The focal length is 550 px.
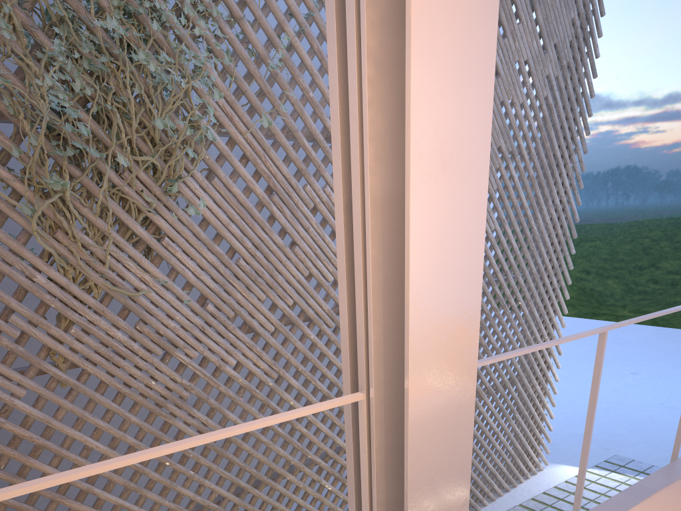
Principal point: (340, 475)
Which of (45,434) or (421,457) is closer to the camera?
(421,457)

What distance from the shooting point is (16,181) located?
1681 mm

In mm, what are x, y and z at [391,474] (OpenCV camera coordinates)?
(87, -3, 940)

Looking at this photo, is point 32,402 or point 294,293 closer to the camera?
point 294,293

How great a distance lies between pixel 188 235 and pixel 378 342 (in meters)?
1.59

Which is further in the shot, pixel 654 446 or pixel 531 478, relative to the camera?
pixel 654 446

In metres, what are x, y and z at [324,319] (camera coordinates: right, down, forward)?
(-0.08, -0.77, 2.68)

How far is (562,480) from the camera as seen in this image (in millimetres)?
4740

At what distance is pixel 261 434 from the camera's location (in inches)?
103

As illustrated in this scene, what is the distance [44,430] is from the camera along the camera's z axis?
2003mm

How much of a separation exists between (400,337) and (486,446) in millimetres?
3418

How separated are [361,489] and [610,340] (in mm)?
10091

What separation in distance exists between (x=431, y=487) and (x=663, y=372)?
8110 millimetres

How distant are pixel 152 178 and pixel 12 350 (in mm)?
786

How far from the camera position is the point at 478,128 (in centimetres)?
72

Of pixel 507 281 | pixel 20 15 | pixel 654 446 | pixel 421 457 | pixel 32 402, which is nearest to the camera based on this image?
pixel 421 457

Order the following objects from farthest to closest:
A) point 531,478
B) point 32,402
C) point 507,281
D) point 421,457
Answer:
point 531,478 > point 507,281 > point 32,402 > point 421,457

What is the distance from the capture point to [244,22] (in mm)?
2020

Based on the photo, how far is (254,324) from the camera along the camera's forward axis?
241 cm

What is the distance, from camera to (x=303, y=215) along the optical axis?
2449 mm

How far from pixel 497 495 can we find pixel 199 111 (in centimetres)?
345

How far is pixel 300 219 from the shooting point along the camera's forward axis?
2429 millimetres

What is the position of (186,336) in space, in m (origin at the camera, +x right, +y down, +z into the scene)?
(-0.62, -0.56, 2.20)
